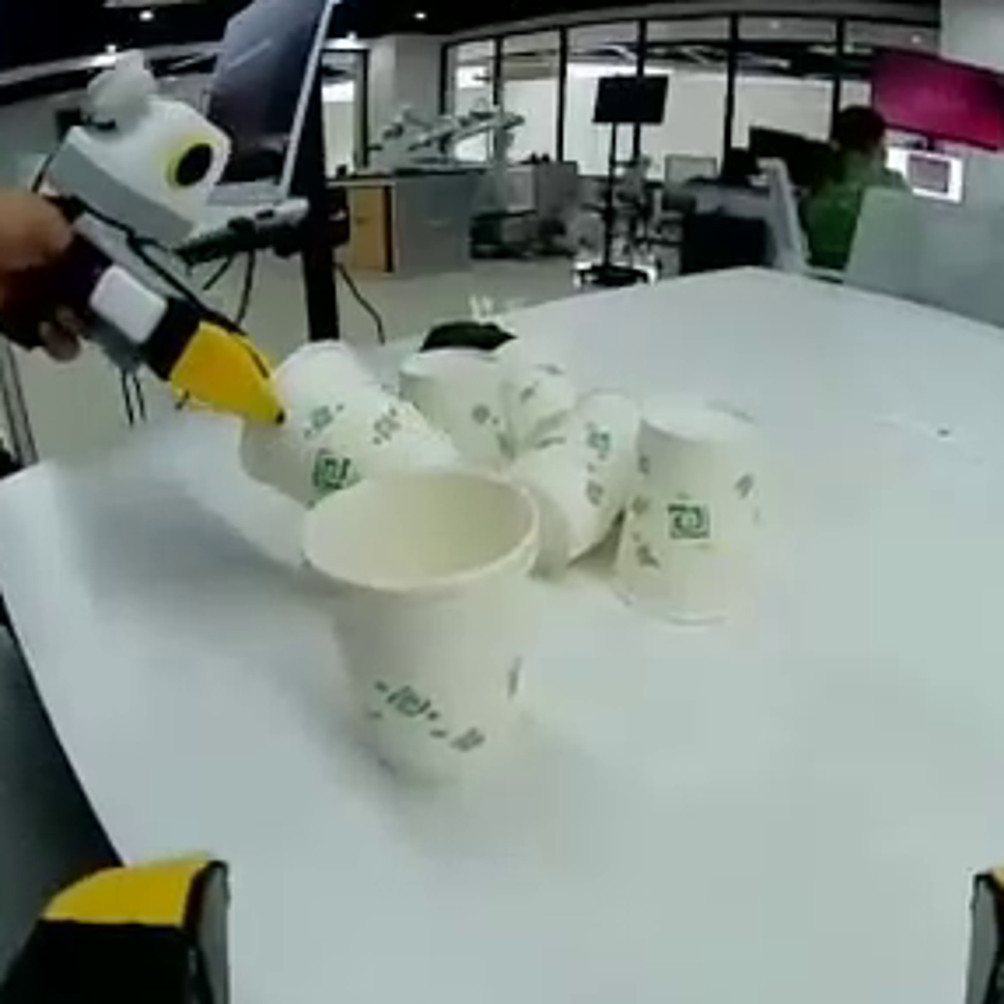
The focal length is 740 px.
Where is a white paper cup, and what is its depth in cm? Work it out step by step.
Location: (425, 557)
Opposite edges: (419, 474), (419, 774)
Apparent span = 774 − 474 = 300 px
Actual span ≈ 10.3 cm
Distance = focal length × actual span / apparent span = 740 × 10.3 / 300 = 25.4 cm
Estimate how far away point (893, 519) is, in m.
0.430
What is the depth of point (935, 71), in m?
2.379
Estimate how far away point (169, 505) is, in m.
0.416
